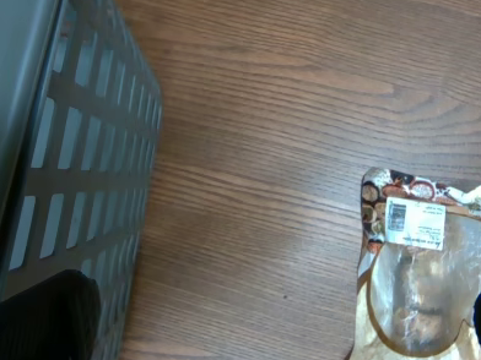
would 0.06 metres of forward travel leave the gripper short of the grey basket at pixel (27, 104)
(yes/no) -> No.
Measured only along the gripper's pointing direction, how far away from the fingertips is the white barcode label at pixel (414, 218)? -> 211 millimetres.
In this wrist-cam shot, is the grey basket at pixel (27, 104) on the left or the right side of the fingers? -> Left.
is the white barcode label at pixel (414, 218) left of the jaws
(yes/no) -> No.
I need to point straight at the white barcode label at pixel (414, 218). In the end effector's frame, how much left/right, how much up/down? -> Right by 111 millimetres, down by 127 millimetres.
